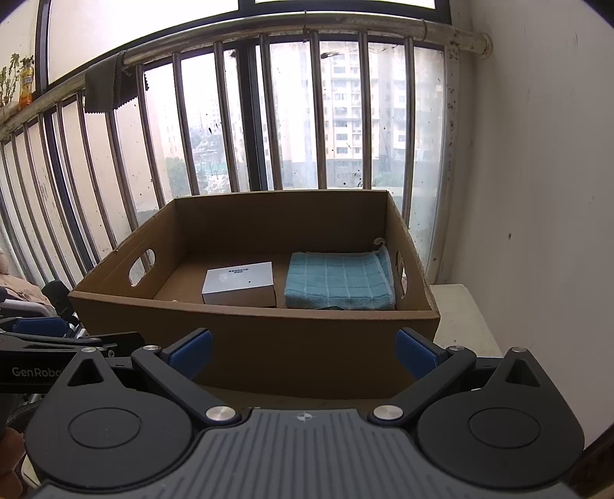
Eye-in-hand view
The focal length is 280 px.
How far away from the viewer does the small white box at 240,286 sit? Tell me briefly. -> Depth: 0.375 meters.
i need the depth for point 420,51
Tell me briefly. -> Depth: 0.552 meters.
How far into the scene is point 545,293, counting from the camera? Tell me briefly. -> Roughly 0.431 meters.
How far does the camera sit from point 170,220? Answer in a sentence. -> It's about 0.467 meters away.
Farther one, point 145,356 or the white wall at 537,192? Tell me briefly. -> Probably the white wall at 537,192.
